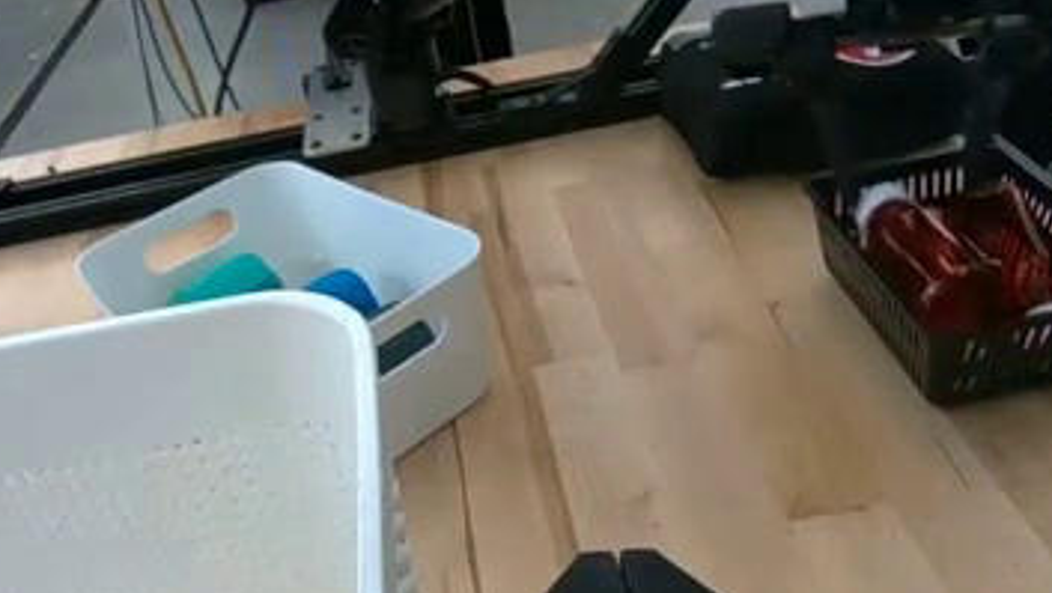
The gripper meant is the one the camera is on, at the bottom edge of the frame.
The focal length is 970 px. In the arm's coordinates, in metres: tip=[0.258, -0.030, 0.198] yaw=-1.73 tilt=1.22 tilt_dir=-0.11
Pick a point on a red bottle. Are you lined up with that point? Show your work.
Red bottle: at (937, 272)
Where the gripper would land, going straight down: below the picture
Offset right in the picture: about 0.147 m
Offset up in the picture: about 0.300 m
Picture right, in the arm's axes = (cos(yaw), sin(yaw)) = (cos(-1.73), sin(-1.73)) = (-0.159, -0.987)
Picture up, in the arm's axes = (-sin(yaw), cos(yaw)) = (0.987, -0.159)
Move = offset right * picture right + offset up * picture up = 0.147 * (-0.159, -0.987) + 0.300 * (0.987, -0.159) = (0.273, -0.193) m
New position = tip + move = (0.258, -0.030) + (0.273, -0.193) = (0.531, -0.223) m
Length of the move = sqrt(0.273^2 + (-0.193)^2) = 0.334 m
Lined up (within 0.02 m)? 0.334 >= 0.02, so no
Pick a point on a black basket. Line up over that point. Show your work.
Black basket: at (1050, 350)
Where the gripper would land, going straight down: below the picture
Offset right in the picture: about 0.193 m
Offset up in the picture: about 0.276 m
Picture right, in the arm's axes = (cos(yaw), sin(yaw)) = (cos(-1.73), sin(-1.73)) = (-0.159, -0.987)
Picture up, in the arm's axes = (-sin(yaw), cos(yaw)) = (0.987, -0.159)
Move = offset right * picture right + offset up * picture up = 0.193 * (-0.159, -0.987) + 0.276 * (0.987, -0.159) = (0.242, -0.234) m
New position = tip + move = (0.258, -0.030) + (0.242, -0.234) = (0.500, -0.264) m
Length of the move = sqrt(0.242^2 + (-0.234)^2) = 0.337 m
Lined up to begin with (within 0.02 m)? 0.337 >= 0.02, so no
